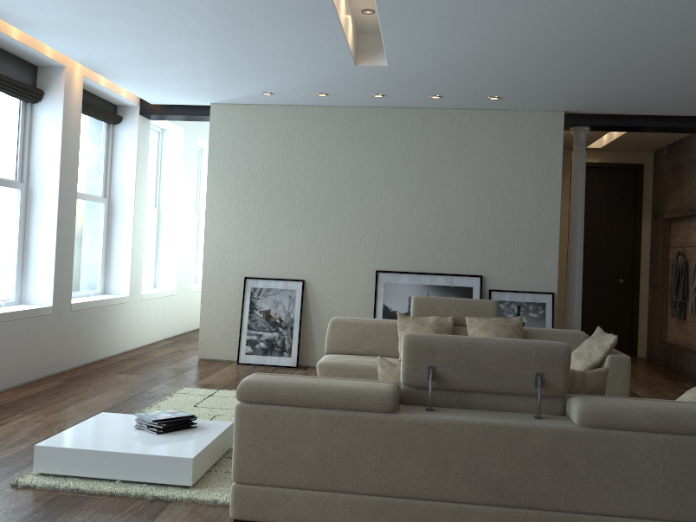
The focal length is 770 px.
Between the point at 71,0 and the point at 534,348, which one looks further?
the point at 71,0

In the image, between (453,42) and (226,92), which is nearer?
(453,42)

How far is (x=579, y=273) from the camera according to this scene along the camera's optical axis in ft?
29.2

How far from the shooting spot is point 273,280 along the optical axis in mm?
8808

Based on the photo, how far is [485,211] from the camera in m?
8.60

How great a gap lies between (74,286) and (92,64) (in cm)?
262

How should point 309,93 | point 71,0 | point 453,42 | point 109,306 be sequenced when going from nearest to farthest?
point 71,0
point 453,42
point 309,93
point 109,306

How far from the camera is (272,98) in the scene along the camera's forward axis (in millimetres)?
8456

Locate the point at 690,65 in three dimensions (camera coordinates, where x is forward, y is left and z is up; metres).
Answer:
(6.38, -2.83, 1.62)

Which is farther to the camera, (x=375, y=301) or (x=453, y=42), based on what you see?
(x=375, y=301)

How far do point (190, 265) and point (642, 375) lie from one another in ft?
21.3

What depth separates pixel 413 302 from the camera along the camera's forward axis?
7.21 meters

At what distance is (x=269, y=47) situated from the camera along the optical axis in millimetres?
6304

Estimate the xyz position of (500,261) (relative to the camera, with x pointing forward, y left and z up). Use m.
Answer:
(8.58, -1.69, 0.00)

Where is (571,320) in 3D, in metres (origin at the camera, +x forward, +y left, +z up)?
(8.91, -2.56, -0.68)

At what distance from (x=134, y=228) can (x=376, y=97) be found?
3.42m

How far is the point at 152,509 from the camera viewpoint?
12.6ft

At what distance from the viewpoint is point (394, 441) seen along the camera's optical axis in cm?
354

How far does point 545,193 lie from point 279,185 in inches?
118

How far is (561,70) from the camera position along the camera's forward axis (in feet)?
22.0

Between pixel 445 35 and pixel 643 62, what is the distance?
1787 millimetres

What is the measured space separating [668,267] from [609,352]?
16.2ft

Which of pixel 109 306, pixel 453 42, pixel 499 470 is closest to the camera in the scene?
pixel 499 470
